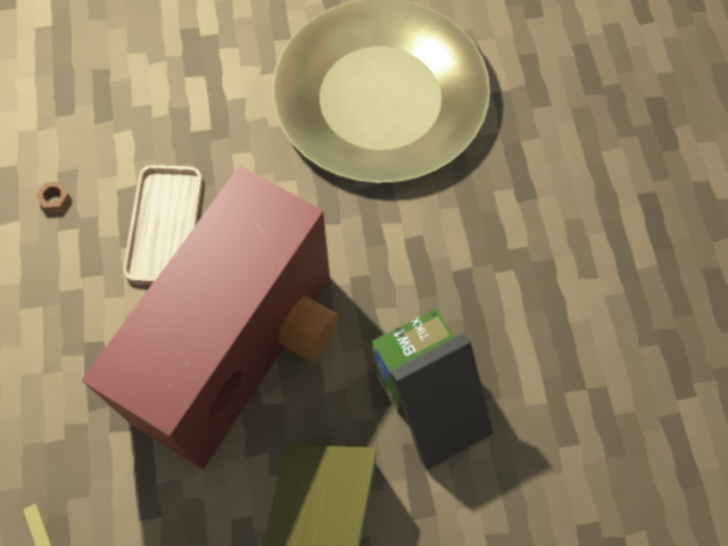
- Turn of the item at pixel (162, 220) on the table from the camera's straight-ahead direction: 4 degrees
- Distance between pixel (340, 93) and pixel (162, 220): 8.4 inches
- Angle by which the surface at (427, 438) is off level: 59 degrees
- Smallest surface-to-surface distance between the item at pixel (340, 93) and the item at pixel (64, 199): 8.1 inches
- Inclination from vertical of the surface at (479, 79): 65 degrees
